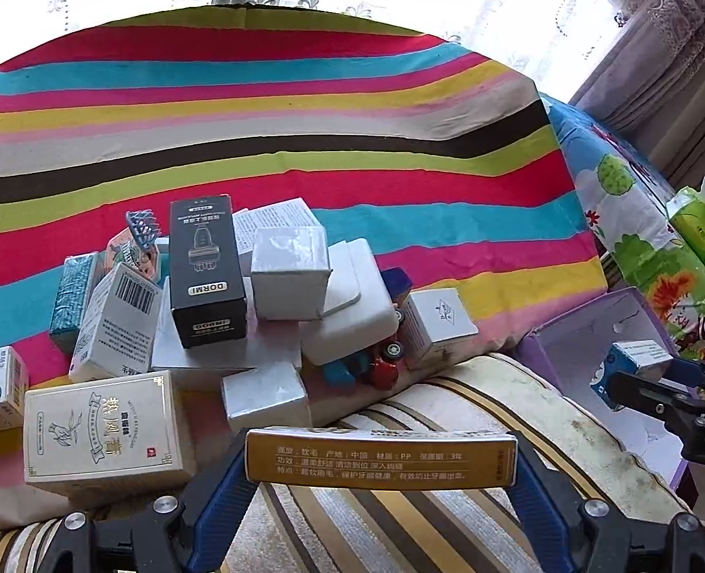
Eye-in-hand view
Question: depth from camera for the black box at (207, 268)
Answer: 172 millimetres

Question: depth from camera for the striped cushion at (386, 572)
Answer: 100 millimetres

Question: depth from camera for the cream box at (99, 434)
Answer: 126 millimetres

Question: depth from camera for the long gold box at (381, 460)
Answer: 84 millimetres

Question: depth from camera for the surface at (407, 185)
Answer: 401 millimetres

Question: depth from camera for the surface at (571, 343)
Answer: 459 millimetres

